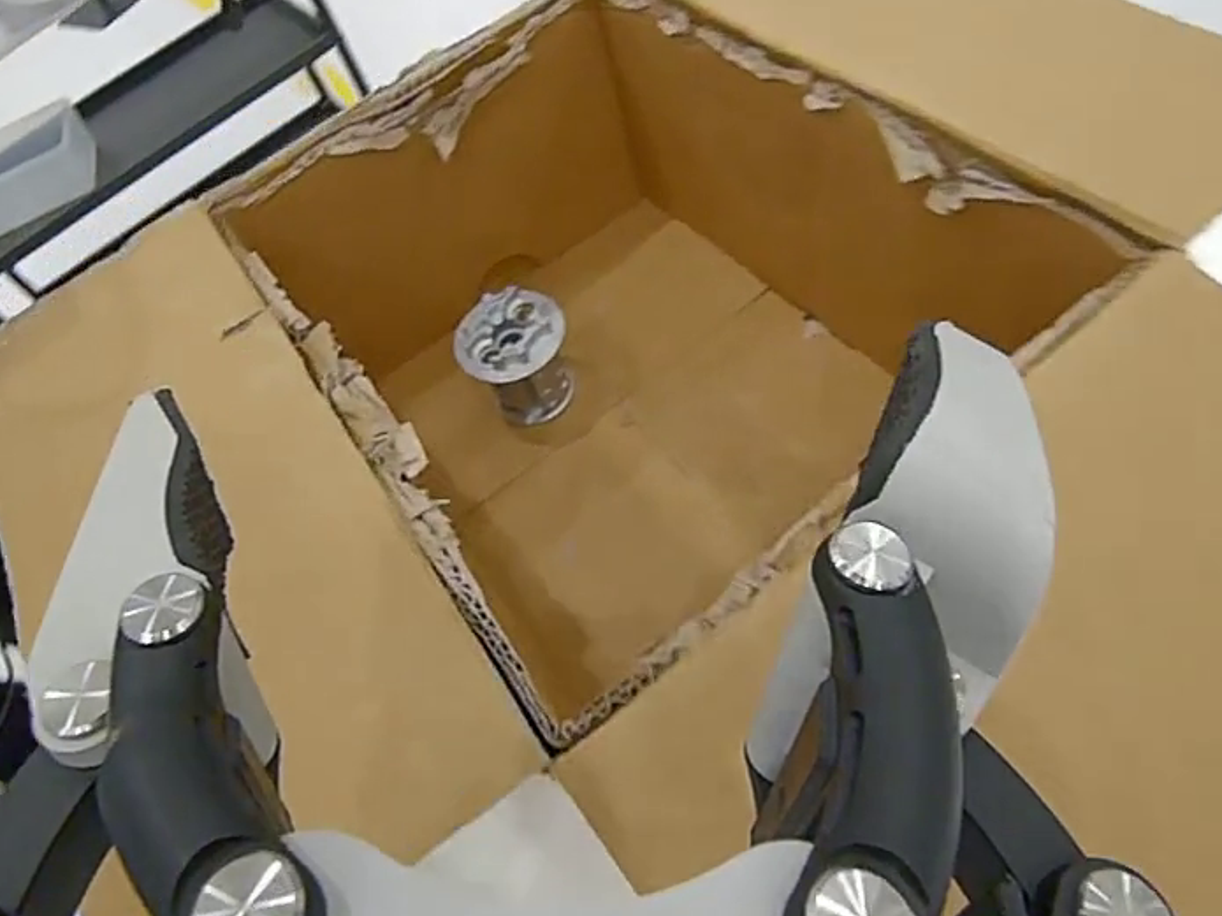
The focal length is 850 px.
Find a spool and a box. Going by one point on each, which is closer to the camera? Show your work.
Spool: at (512, 350), depth: about 41.6 cm
Box: at (999, 41), depth: about 32.1 cm
Compare the depths: 32.1 < 41.6
Answer: box
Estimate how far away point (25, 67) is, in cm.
266.4
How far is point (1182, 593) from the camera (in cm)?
19.7
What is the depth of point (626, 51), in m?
0.44
